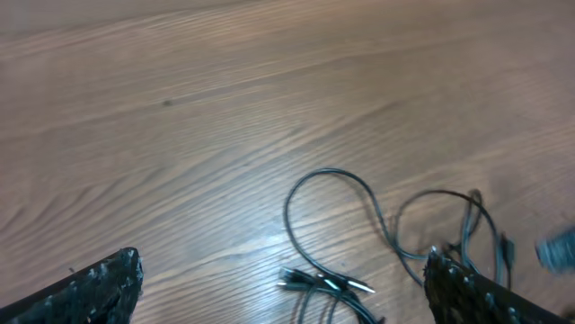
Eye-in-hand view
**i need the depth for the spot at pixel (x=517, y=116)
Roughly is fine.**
Roughly 478 mm from the viewpoint.

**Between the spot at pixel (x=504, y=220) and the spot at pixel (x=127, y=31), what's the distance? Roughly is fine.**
They're about 595 mm apart.

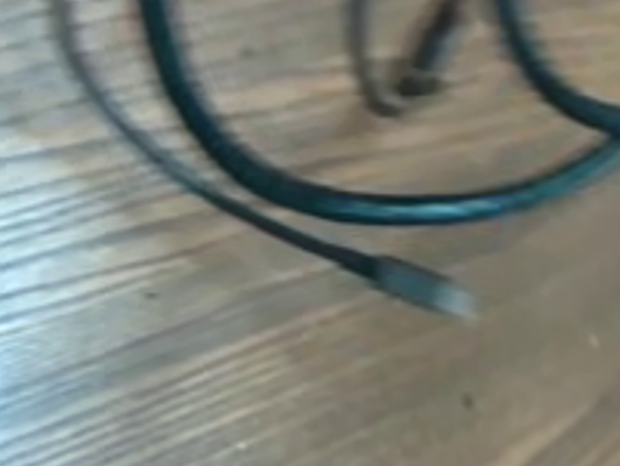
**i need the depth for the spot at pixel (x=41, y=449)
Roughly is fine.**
Roughly 317 mm from the viewpoint.

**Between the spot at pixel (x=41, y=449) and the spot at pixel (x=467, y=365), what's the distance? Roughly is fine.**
They're about 152 mm apart.

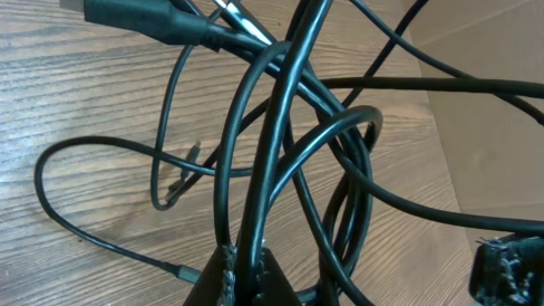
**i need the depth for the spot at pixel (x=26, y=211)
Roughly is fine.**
Roughly 257 mm from the viewpoint.

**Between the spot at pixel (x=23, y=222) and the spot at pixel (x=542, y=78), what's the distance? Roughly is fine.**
They're about 840 mm apart.

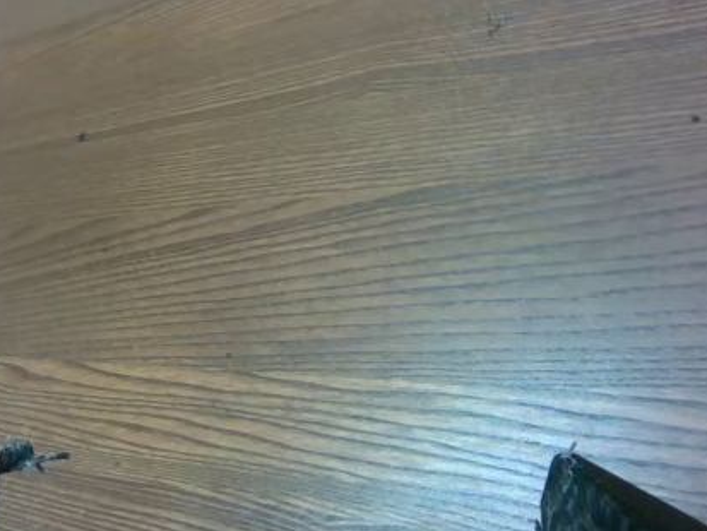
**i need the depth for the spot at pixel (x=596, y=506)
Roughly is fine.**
Roughly 84 mm from the viewpoint.

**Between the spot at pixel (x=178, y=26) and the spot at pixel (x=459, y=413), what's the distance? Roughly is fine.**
They're about 424 mm apart.

